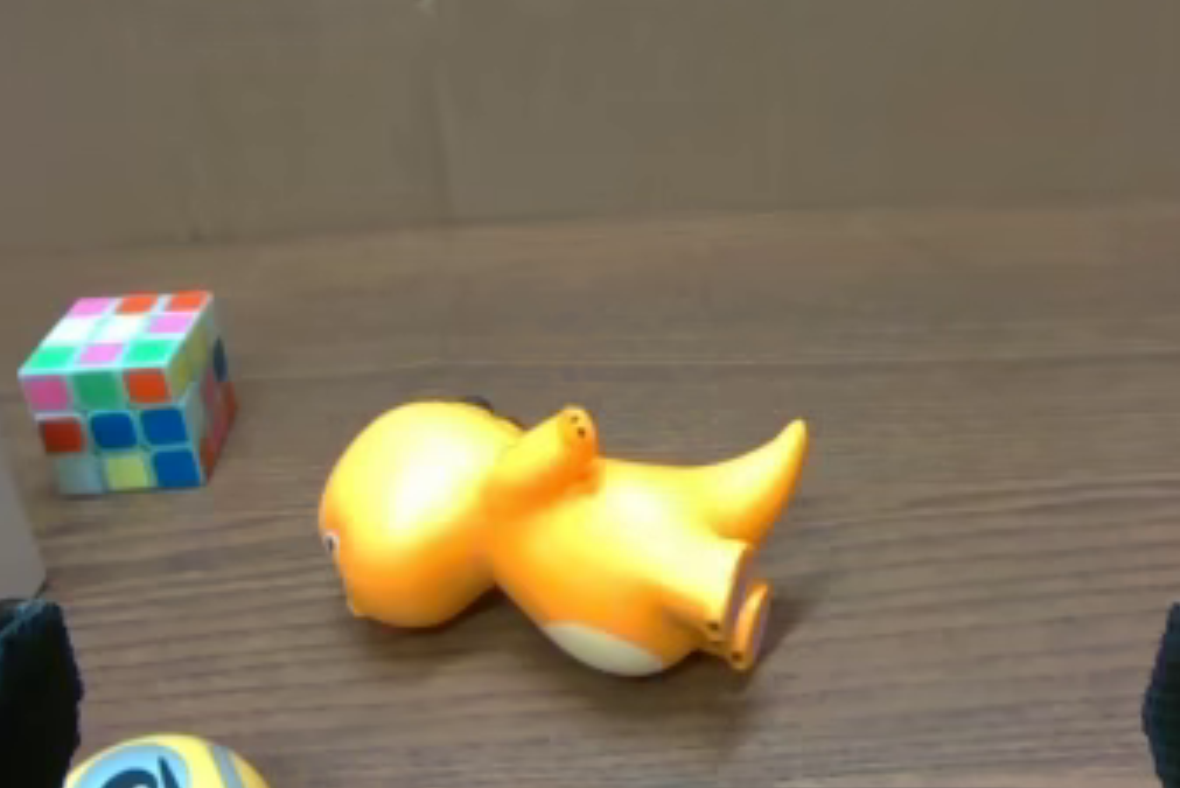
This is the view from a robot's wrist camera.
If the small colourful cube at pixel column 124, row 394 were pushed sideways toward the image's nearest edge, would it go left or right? left
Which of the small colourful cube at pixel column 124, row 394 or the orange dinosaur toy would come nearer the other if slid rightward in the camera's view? the small colourful cube
